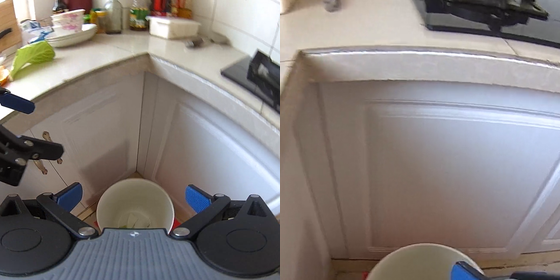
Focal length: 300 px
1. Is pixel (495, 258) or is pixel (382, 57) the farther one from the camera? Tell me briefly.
Comparing pixel (495, 258) with pixel (382, 57), the object at greater depth is pixel (495, 258).
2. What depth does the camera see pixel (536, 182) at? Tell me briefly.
Measured from the camera, pixel (536, 182) is 0.67 metres away.
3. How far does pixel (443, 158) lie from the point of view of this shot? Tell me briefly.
Pixel (443, 158) is at a depth of 0.60 metres.
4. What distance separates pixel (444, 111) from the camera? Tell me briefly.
Pixel (444, 111) has a depth from the camera of 0.52 metres.
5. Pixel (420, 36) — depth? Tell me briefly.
From where the picture was taken, pixel (420, 36) is about 0.41 metres away.
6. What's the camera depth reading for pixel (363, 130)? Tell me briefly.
The camera is separated from pixel (363, 130) by 0.54 metres.
